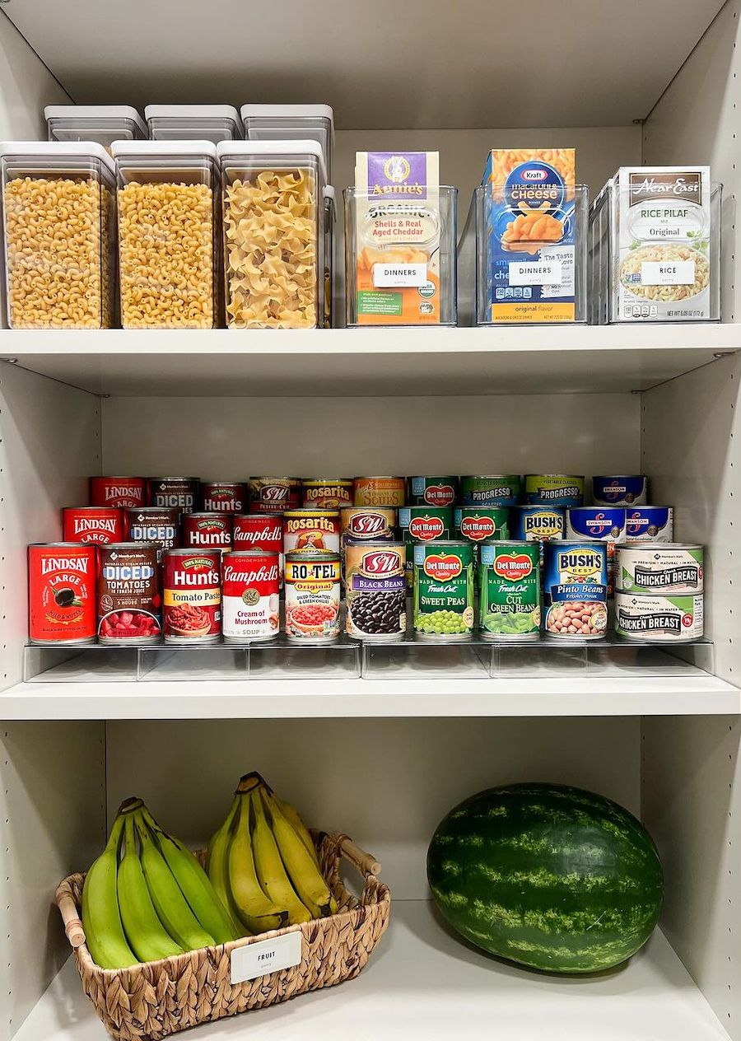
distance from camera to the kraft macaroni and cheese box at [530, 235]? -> About 108.1 centimetres
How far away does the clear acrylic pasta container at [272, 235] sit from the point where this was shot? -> About 107.7 centimetres
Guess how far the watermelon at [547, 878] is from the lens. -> About 116.7 centimetres
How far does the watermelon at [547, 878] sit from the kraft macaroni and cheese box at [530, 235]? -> About 70.7 centimetres
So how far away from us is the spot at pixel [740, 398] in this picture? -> About 108.3 centimetres
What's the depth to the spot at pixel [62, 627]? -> About 112.1 centimetres
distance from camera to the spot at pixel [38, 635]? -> About 112.4 centimetres
